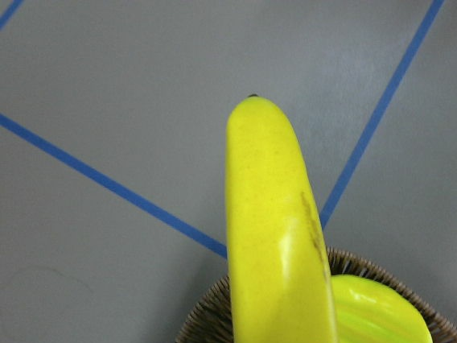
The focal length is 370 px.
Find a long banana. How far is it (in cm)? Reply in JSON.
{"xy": [282, 294], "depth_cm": 12.9}
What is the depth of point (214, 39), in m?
0.413
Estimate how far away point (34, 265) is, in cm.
36.3
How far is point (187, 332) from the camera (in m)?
0.315
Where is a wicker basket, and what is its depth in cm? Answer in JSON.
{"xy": [204, 338], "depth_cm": 31.7}
